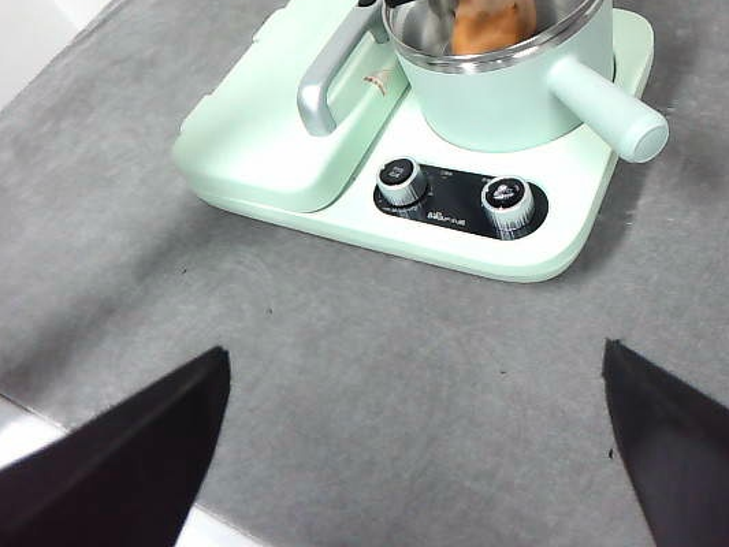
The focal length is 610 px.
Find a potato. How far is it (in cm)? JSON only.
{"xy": [490, 17], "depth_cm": 42.3}
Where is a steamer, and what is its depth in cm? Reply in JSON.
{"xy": [495, 89], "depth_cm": 40.3}
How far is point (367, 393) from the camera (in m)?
0.433
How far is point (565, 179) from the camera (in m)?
0.423
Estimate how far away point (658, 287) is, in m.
0.415
